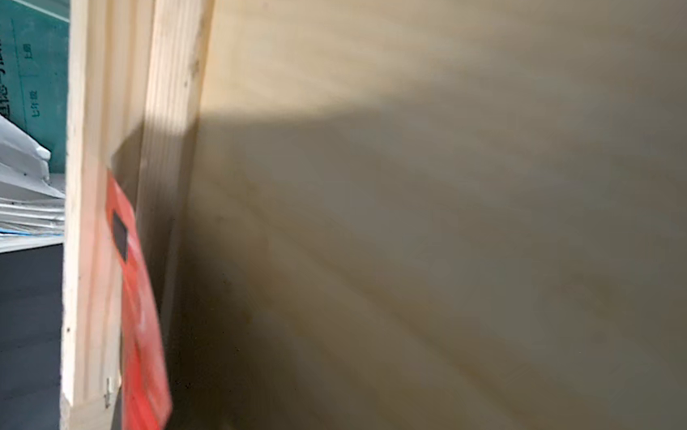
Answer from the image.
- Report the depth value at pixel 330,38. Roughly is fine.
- 8 cm
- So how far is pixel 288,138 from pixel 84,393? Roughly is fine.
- 10 cm
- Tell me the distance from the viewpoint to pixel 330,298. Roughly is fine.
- 8 cm
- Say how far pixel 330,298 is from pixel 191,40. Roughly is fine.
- 5 cm
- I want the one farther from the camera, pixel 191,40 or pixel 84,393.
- Pixel 84,393
